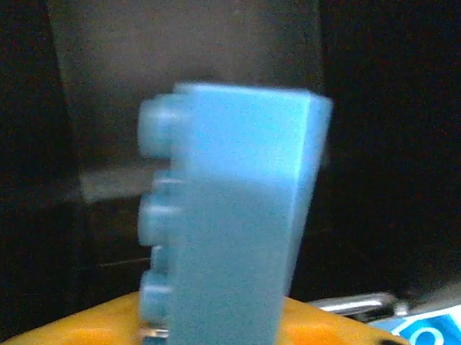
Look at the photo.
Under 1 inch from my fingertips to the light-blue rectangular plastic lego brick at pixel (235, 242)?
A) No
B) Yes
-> A)
